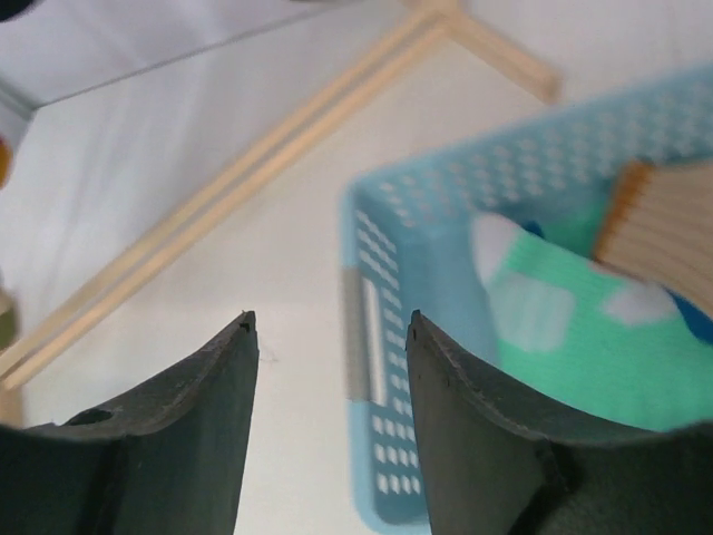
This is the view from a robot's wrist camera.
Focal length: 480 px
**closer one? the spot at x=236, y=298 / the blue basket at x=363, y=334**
The blue basket at x=363, y=334, it seems.

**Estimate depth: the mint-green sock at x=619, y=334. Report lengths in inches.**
Roughly 10.3 inches.

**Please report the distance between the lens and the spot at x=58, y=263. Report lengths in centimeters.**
I'd estimate 56.0 centimeters.

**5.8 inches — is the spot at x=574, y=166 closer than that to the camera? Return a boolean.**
false

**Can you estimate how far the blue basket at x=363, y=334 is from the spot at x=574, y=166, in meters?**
Approximately 0.172 meters.

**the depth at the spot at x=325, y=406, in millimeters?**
Maybe 346 millimeters.

